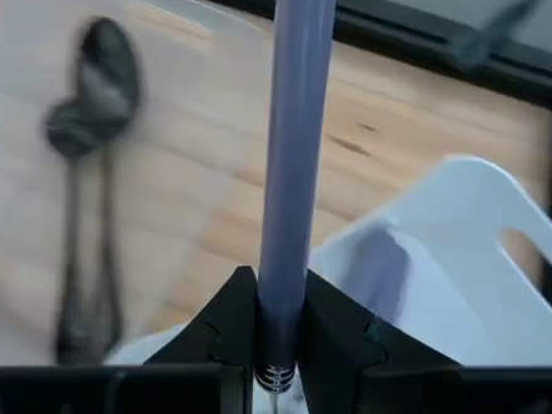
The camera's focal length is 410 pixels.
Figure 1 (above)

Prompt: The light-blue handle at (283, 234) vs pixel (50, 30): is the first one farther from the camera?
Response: No

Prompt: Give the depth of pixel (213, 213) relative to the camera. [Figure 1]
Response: 25.2 cm

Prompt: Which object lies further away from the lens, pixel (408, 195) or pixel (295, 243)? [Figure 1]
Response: Pixel (408, 195)

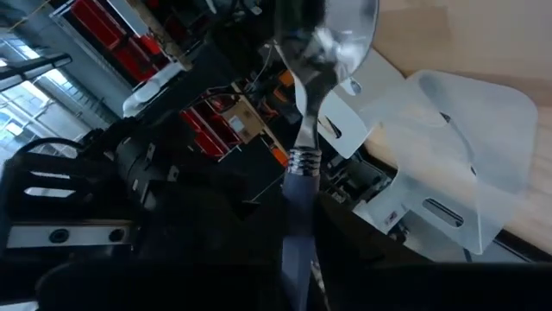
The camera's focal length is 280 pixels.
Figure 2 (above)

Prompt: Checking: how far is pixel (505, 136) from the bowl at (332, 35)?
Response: 27.5 cm

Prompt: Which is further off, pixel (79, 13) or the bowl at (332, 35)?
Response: Pixel (79, 13)

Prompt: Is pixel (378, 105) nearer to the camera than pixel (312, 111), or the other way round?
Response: Pixel (312, 111)

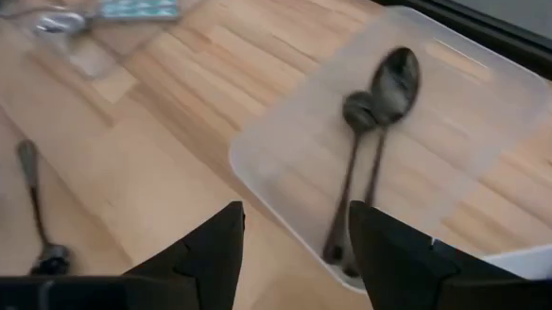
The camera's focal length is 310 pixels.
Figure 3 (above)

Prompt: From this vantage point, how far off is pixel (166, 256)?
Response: 6.4 cm

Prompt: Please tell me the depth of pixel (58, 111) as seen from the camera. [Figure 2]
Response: 331.7 cm

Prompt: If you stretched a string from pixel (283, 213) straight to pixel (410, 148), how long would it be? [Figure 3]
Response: 13.6 cm

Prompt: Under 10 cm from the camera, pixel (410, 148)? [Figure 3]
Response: No

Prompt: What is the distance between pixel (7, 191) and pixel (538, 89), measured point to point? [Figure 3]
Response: 56.1 cm

